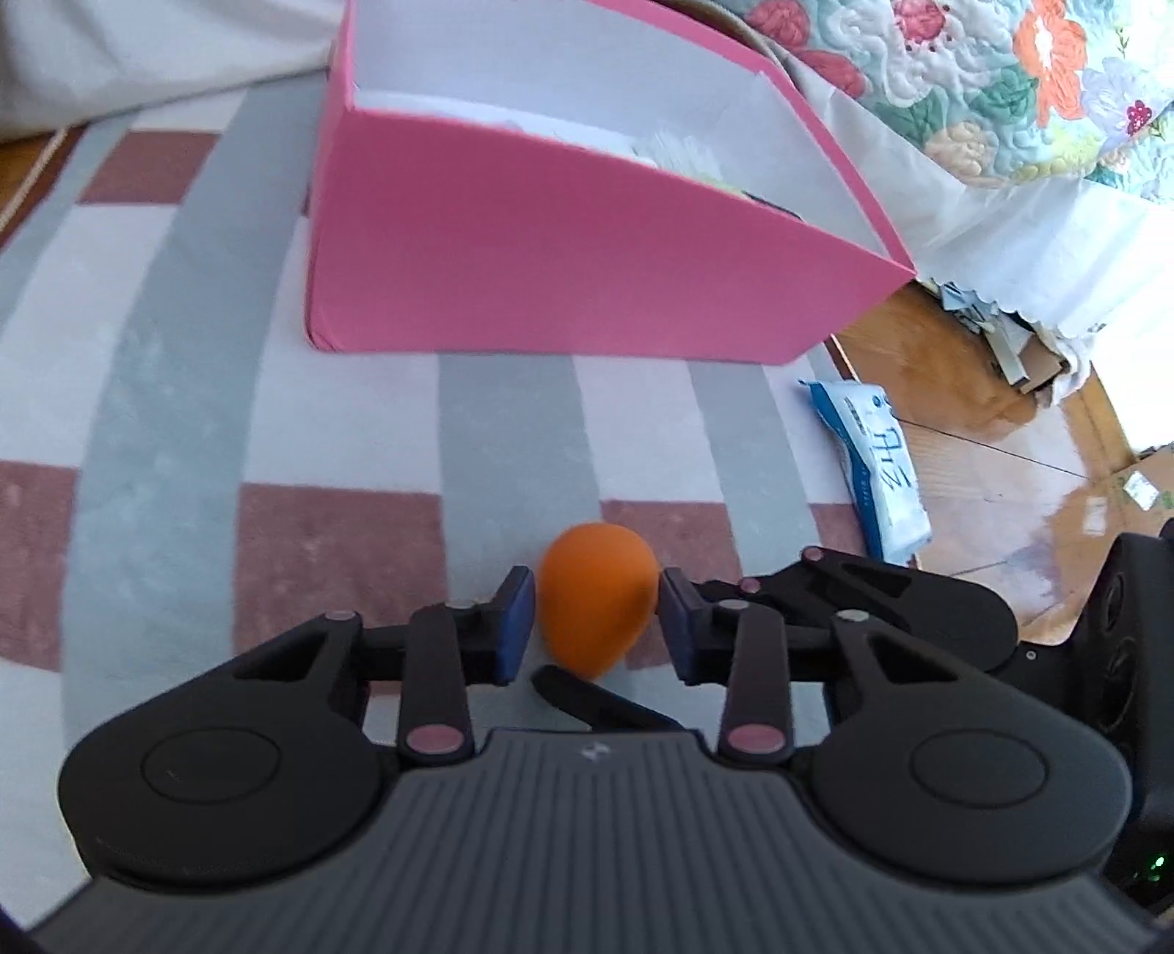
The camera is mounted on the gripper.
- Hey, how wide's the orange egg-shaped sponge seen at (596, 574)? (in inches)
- 1.5in
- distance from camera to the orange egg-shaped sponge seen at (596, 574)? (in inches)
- 6.4in
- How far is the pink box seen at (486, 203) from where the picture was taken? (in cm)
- 14.9cm
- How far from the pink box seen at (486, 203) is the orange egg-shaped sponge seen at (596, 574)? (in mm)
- 116mm
